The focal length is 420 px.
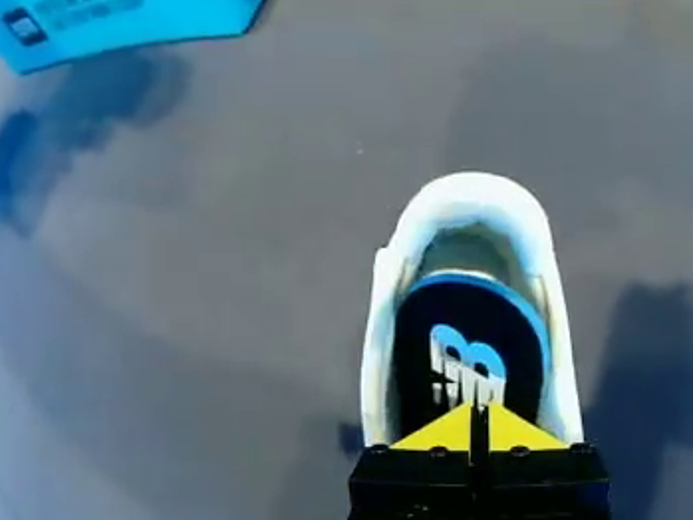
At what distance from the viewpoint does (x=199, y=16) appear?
0.897 feet

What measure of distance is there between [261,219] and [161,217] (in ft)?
0.255

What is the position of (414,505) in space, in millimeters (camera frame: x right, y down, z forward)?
(9, 46, 68)

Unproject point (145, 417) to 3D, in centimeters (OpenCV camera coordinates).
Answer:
(-14.1, 10.0, 24.2)

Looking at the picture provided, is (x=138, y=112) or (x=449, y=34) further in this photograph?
(x=138, y=112)

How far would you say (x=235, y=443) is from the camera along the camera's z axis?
22.8cm

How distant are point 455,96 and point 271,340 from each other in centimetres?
18.8

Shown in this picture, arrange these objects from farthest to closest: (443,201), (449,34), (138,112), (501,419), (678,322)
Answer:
(138,112)
(449,34)
(678,322)
(443,201)
(501,419)

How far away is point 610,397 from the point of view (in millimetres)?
194

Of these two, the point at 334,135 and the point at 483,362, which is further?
the point at 334,135

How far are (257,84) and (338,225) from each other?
0.411ft

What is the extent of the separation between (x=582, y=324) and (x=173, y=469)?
270mm

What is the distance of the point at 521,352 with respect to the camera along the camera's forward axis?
125 mm

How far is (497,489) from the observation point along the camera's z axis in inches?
2.53

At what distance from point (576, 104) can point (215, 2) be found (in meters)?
0.272

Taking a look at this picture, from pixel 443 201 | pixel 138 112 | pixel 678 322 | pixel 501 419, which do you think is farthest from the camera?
pixel 138 112

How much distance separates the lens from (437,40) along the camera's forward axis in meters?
0.261

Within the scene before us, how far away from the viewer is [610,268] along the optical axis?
209mm

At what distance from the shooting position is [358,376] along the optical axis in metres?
0.223

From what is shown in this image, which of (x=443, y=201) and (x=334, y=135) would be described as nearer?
(x=443, y=201)

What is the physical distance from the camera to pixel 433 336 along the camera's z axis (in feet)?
0.441

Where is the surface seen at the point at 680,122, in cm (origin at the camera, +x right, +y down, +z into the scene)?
(23.2, -10.4, 21.8)

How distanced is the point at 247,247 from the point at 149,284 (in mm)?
77
